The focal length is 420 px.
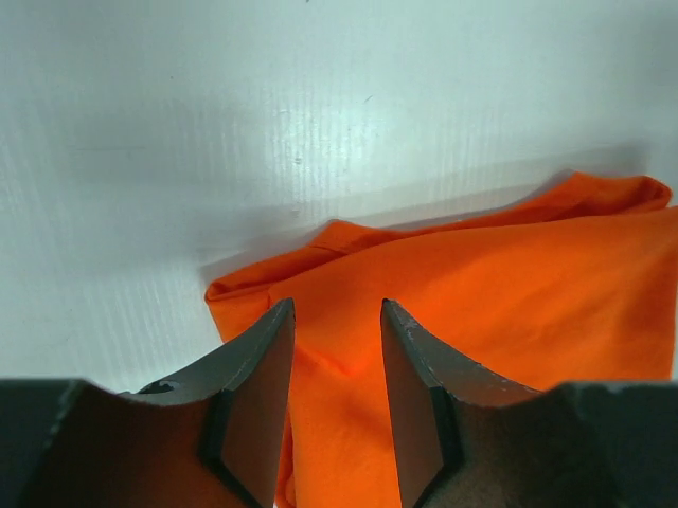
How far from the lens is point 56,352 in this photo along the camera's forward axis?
0.544 feet

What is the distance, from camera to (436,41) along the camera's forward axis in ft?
0.57

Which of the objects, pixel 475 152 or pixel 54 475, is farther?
pixel 475 152

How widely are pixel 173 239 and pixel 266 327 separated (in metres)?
0.08

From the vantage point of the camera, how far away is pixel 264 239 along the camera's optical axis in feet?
0.58

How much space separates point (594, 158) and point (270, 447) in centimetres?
22.2

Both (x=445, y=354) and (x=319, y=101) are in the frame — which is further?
(x=319, y=101)

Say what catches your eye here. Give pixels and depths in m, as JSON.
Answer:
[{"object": "orange cloth", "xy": [509, 275], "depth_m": 0.194}]

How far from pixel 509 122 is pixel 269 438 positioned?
0.18m

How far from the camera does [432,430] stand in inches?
2.61

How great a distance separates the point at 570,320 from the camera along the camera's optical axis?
0.22m

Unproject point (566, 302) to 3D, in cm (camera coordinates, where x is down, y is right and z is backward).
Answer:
(2.1, 11.5, -21.2)

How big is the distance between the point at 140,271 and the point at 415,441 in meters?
0.13

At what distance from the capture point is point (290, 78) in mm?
159

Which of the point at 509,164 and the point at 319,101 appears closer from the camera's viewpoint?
the point at 319,101

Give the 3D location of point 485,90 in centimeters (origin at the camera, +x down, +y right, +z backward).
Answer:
(-7.7, 6.6, -18.8)

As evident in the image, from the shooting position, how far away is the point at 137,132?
0.488 feet

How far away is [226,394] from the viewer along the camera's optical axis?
6.8 centimetres
